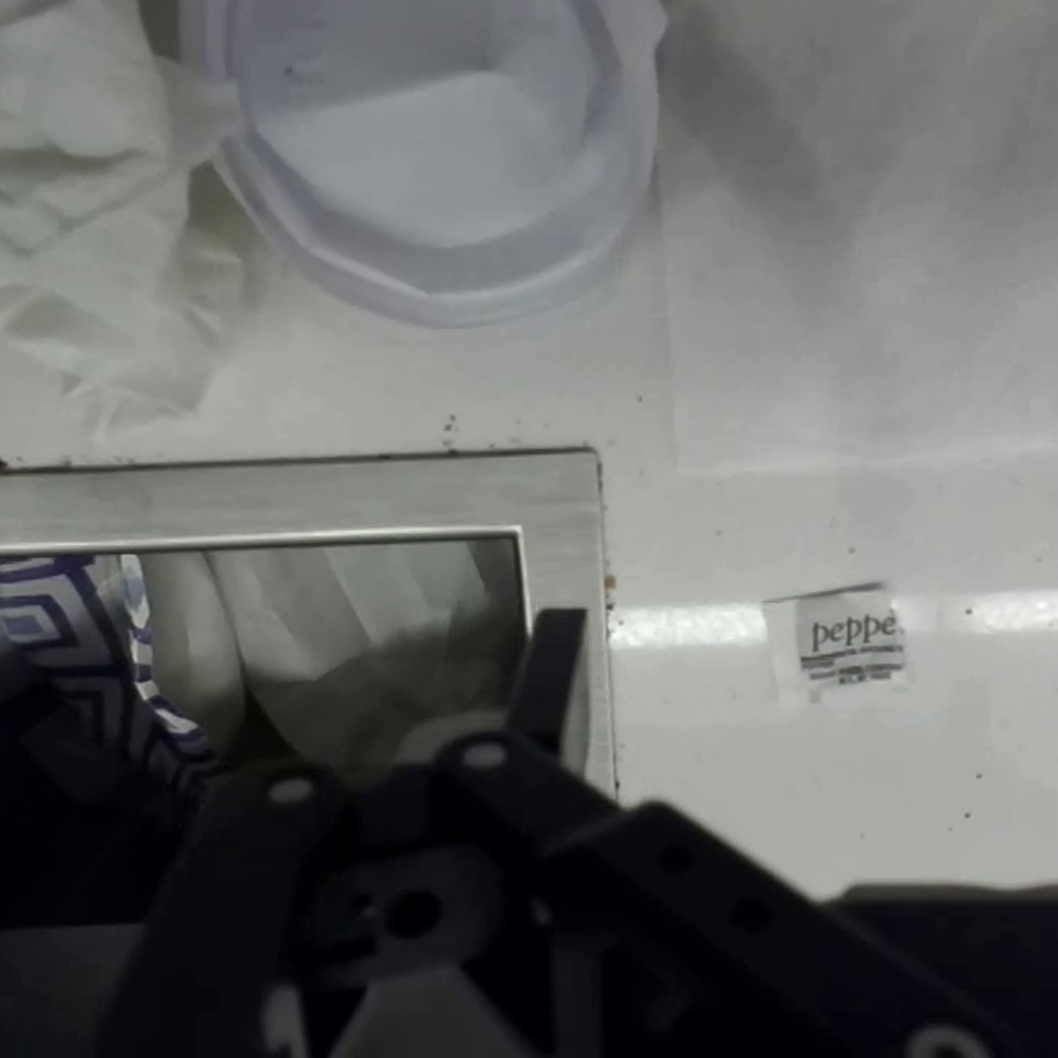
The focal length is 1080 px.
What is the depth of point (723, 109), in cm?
20.0
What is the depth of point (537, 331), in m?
0.214
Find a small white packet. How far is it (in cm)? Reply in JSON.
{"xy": [838, 641], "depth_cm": 23.8}
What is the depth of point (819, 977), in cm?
7.5
